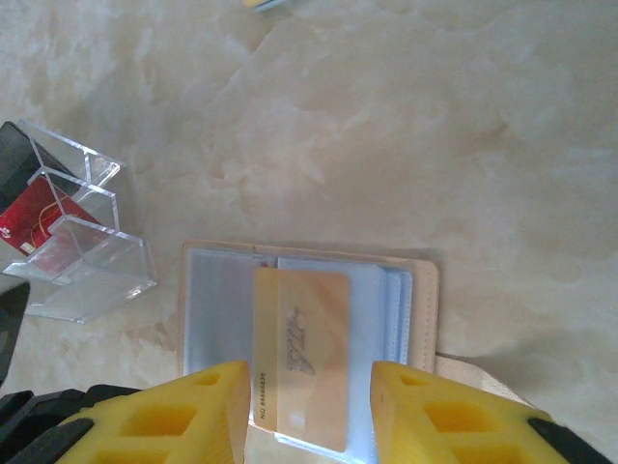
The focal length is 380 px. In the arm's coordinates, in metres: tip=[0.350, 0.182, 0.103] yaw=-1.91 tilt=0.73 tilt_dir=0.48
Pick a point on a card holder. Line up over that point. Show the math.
Card holder: at (396, 290)
Going straight down, the gripper lands at: (415, 321)
Gap right in the picture ~ -0.008 m
Gap up in the picture ~ 0.013 m
Picture right, in the arm's axes = (cos(yaw), sin(yaw)) = (cos(-1.91), sin(-1.91)) = (-0.333, -0.943)
Picture up, in the arm's axes = (-sin(yaw), cos(yaw)) = (0.943, -0.333)
Move = gap right * picture right + gap up * picture up = -0.008 * (-0.333, -0.943) + 0.013 * (0.943, -0.333) = (0.015, 0.003) m
New position = tip + move = (0.350, 0.182) + (0.015, 0.003) = (0.365, 0.185) m
Distance to move = sqrt(0.015**2 + 0.003**2) = 0.015 m
Lined up to begin with (within 0.02 m)? 0.015 < 0.02, so yes
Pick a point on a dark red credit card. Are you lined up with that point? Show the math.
Dark red credit card: at (39, 217)
Going straight down, the gripper lands at: (415, 321)
Gap right in the picture ~ -0.246 m
Gap up in the picture ~ 0.052 m
Picture right, in the arm's axes = (cos(yaw), sin(yaw)) = (cos(-1.91), sin(-1.91)) = (-0.333, -0.943)
Picture up, in the arm's axes = (-sin(yaw), cos(yaw)) = (0.943, -0.333)
Move = gap right * picture right + gap up * picture up = -0.246 * (-0.333, -0.943) + 0.052 * (0.943, -0.333) = (0.131, 0.215) m
New position = tip + move = (0.350, 0.182) + (0.131, 0.215) = (0.481, 0.397) m
Distance to move = sqrt(0.131**2 + 0.215**2) = 0.252 m
Lined up (within 0.02 m)? 0.252 >= 0.02, so no
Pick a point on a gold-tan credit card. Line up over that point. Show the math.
Gold-tan credit card: at (299, 352)
Going straight down, the gripper lands at: (415, 321)
Gap right in the picture ~ -0.058 m
Gap up in the picture ~ -0.020 m
Picture right, in the arm's axes = (cos(yaw), sin(yaw)) = (cos(-1.91), sin(-1.91)) = (-0.333, -0.943)
Picture up, in the arm's axes = (-sin(yaw), cos(yaw)) = (0.943, -0.333)
Move = gap right * picture right + gap up * picture up = -0.058 * (-0.333, -0.943) + (-0.020) * (0.943, -0.333) = (0.000, 0.061) m
New position = tip + move = (0.350, 0.182) + (0.000, 0.061) = (0.350, 0.243) m
Distance to move = sqrt(0.000**2 + 0.061**2) = 0.061 m
Lined up to begin with (within 0.02 m)? 0.061 >= 0.02, so no
